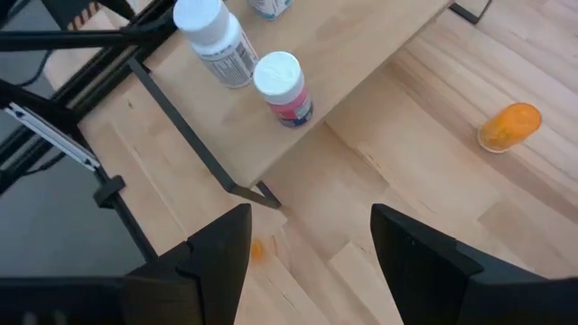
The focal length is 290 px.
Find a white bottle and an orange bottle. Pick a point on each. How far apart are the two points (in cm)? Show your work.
White bottle: pixel (209, 25), depth ≈ 23.8 cm
Orange bottle: pixel (510, 126), depth ≈ 32.9 cm
Difference in the image plane ≈ 32.5 cm
Depth difference = 32.9 − 23.8 = 9.1 cm
Straight-line distance = √(difference in the image plane² + depth difference²) = √(32.5² + 9.1²) = 33.7 cm
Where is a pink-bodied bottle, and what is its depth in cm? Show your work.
Position in the image: (277, 77)
Edges: (263, 97), (304, 82)
Apparent size = √((304 − 263)² + (97 − 82)²) = 44 px
True size ≈ 3.4 cm
Depth = focal length × true size ÷ apparent size = 290 × 3.4 ÷ 44 = 22.4 cm
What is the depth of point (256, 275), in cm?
42.0
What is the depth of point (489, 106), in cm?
40.1
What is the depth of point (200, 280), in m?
0.059
